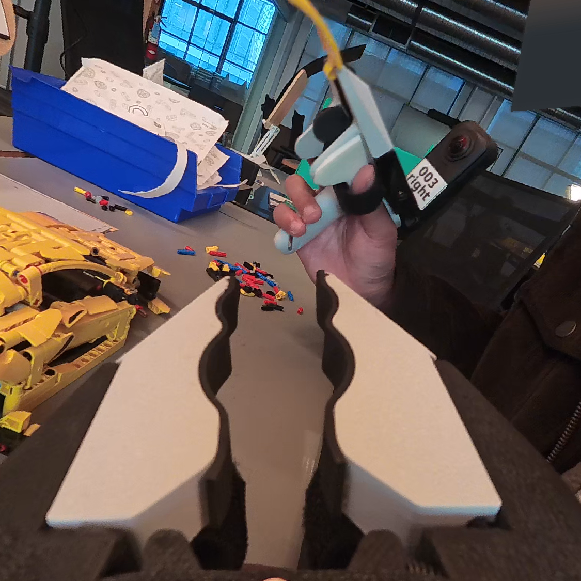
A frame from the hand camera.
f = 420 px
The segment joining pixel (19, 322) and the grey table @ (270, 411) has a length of 6.7 in.
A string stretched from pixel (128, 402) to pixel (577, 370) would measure 12.6 in.
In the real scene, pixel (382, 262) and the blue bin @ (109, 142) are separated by 16.4 in, point to point.
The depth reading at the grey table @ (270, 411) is 11.8 in.
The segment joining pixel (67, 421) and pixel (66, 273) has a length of 8.8 in.
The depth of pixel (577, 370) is 11.6 in.
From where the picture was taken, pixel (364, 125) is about 11.1 in away.
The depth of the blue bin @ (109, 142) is 22.5 in.
